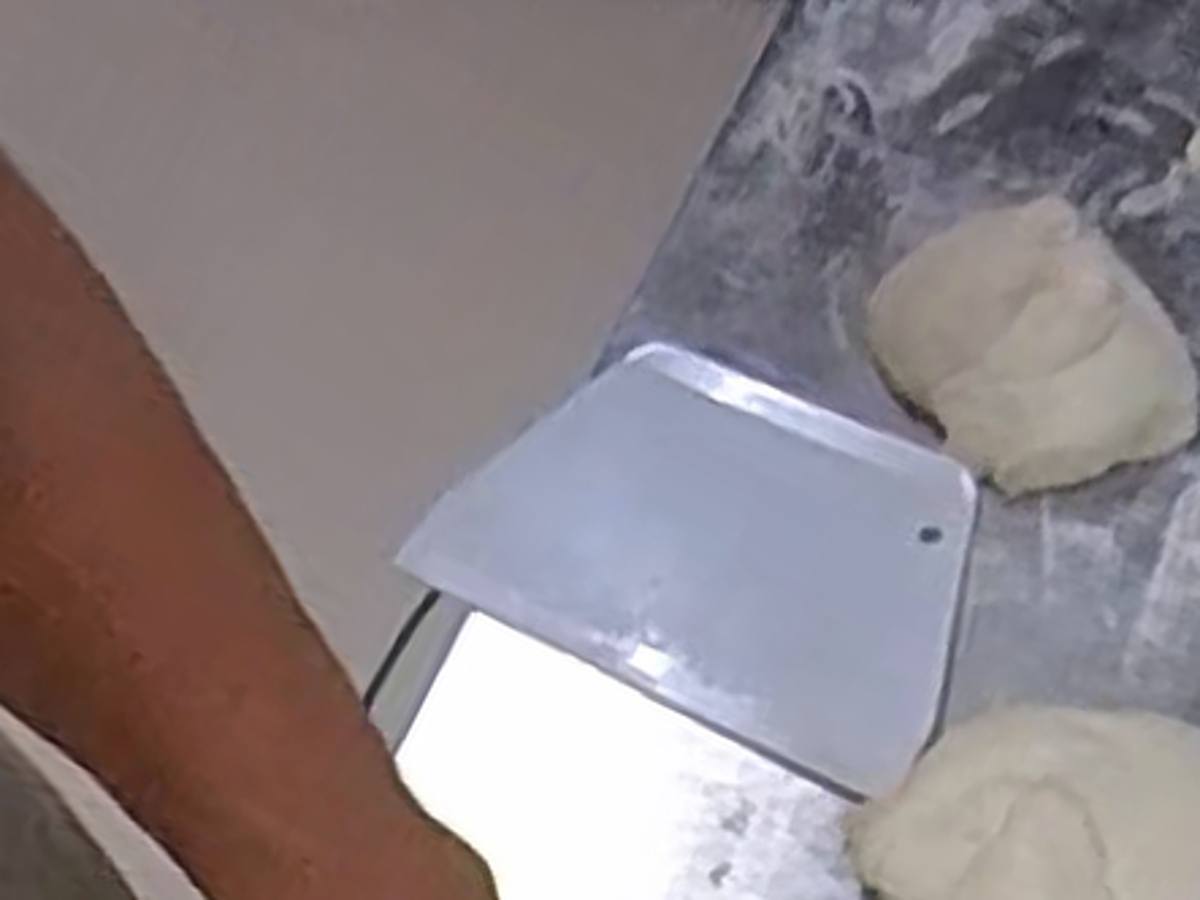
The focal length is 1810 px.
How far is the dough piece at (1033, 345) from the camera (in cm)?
63.6
